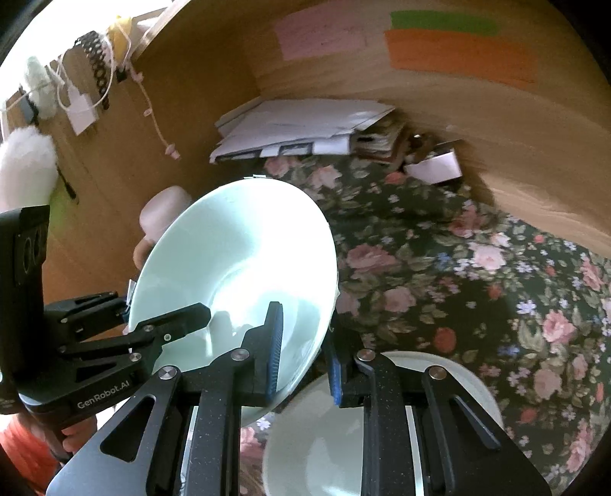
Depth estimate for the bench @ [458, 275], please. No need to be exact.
Around 227 mm.
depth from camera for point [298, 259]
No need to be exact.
I'd estimate 141 mm.
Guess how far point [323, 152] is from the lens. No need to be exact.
235 mm or so.
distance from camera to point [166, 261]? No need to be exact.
About 155 mm from the camera.
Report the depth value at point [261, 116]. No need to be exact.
Close to 322 mm.
